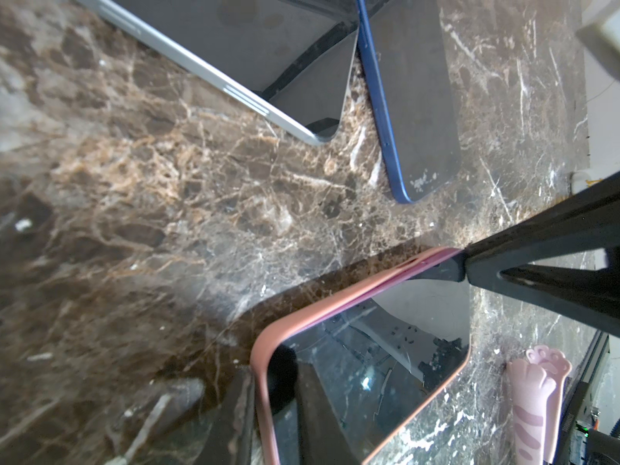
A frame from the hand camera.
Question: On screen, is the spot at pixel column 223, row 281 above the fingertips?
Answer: yes

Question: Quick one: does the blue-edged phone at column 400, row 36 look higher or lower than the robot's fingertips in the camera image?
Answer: higher

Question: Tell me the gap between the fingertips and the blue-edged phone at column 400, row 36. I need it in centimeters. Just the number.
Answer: 16.9

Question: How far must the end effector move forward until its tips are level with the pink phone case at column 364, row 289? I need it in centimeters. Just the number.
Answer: 3.0

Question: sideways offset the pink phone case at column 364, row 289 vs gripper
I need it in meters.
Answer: 0.041 to the right

